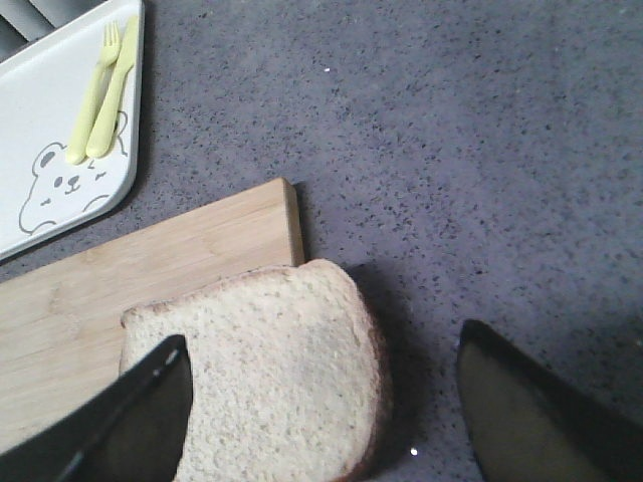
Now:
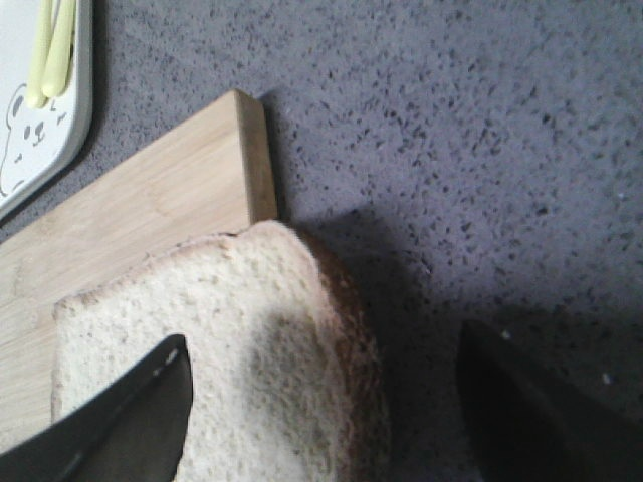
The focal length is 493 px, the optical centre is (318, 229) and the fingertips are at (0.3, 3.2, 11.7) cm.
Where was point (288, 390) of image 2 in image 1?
[334, 360]
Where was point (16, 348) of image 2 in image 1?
[50, 356]
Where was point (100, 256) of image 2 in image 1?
[153, 282]
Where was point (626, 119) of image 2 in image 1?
[523, 227]
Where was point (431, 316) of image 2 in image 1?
[413, 331]
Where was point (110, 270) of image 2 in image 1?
[165, 292]
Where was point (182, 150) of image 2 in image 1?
[236, 211]
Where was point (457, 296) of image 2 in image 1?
[429, 319]
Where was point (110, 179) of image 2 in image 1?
[165, 226]
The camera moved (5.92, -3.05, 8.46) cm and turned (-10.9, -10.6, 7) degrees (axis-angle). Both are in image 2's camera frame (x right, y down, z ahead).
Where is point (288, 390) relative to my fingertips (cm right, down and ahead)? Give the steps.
Same point in image 1: (334, 360)
Lens distortion: small
Corrected for the turn = (334, 360) rotated by (10.9, 10.6, -7) degrees = (435, 257)
Disparity in x = 435 − 288 = 147 px
Pixels from centre = 435 − 318 = 117 px
Depth = (focal length × move right − pixels from centre × move ahead) ÷ disparity = (493 × 5.92 − 117 × 8.46) ÷ 147 = (2918.56 − 989.82) ÷ 147 = 1928.74 ÷ 147 = 13.1 cm
Right of the camera = (x − centre x) × depth ÷ focal length = (288 − 318) × 13.1 ÷ 493 = -0.8 cm
Down from the camera = (y − centre y) × depth ÷ focal length = (390 − 229) × 13.1 ÷ 493 = 4.3 cm
From the fingertips = (right, down, depth) − fingertips = (-0.8, 4.3, 13.1) − (0.3, 3.2, 11.7) = (-1.1, 1.1, 1.4) cm
Is that point where the fingertips would close? maybe
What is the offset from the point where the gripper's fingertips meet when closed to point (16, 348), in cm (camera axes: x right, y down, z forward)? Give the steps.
Same point in image 1: (50, 356)
Lens distortion: small
Corrected for the turn = (50, 356) rotated by (10.9, 10.6, -7) degrees = (175, 277)
Disparity in x = 175 − 16 = 159 px
Pixels from centre = 175 − 318 = -143 px
Depth = (focal length × move right − pixels from centre × move ahead) ÷ disparity = (493 × 5.92 − (-143) × 8.46) ÷ 159 = (2918.56 − (-1209.78)) ÷ 159 = 4128.34 ÷ 159 = 26.0 cm
Right of the camera ≈ -15.7 cm
Down from the camera ≈ 6.2 cm
From the fingertips = (right, down, depth) − fingertips = (-15.7, 6.2, 26.0) − (0.3, 3.2, 11.7) = (-16.0, 3.0, 14.3) cm
Is that point where the fingertips would close? no
